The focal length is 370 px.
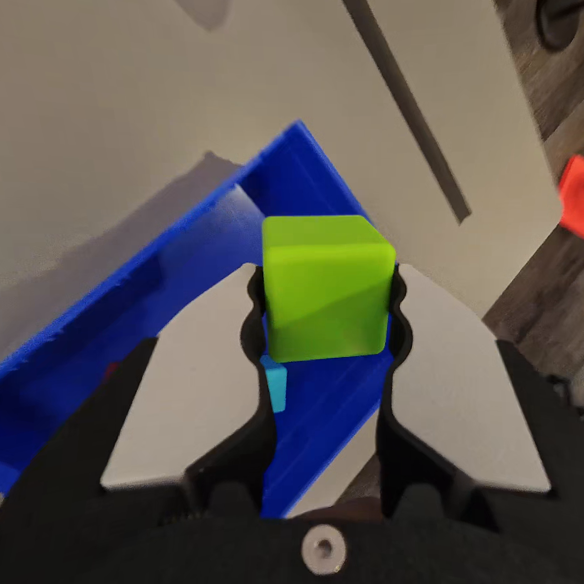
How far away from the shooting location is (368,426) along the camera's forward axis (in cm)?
43.0

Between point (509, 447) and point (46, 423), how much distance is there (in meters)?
0.336

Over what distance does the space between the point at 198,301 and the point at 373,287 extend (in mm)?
53

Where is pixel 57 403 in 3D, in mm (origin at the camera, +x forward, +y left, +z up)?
(300, 178, -86)

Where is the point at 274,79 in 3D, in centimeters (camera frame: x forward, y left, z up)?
(32.1, 1.3, 18.2)

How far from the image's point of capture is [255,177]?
1.042 ft

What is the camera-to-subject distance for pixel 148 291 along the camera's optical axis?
0.310 metres

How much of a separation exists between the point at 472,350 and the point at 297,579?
62 millimetres

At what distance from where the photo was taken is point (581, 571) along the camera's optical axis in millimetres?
46

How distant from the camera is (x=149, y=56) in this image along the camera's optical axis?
284 millimetres

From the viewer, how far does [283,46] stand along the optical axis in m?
0.319

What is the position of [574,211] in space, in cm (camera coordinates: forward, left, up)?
(150.3, -125.5, 35.6)

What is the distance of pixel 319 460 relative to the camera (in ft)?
0.957

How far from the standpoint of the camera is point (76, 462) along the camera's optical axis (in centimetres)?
6.7

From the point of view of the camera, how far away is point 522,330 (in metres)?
1.626

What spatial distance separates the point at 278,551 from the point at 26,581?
0.112 feet
